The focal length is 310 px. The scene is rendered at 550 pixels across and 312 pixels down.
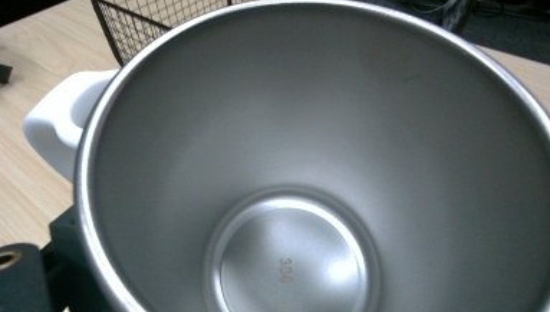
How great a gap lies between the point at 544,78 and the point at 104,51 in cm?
58.2

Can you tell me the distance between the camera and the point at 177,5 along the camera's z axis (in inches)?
20.32

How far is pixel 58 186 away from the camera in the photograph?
284 mm

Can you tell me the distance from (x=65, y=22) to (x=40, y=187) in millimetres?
335

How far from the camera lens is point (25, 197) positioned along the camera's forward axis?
27.6cm

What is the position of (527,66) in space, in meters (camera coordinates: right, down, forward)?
(0.330, -0.117, 0.409)

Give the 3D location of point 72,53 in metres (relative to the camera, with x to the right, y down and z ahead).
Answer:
(-0.285, -0.144, 0.428)

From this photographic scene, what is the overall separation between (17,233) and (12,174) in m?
0.071

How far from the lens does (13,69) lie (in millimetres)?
402

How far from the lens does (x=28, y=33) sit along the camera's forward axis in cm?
46.1

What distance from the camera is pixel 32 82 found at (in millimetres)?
385

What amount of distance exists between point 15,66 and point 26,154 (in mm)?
183

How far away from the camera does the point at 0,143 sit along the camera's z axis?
317 mm

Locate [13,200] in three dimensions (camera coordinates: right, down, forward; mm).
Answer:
(-234, 40, 274)

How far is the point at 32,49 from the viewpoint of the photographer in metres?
0.435

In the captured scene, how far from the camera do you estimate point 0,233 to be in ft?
0.834
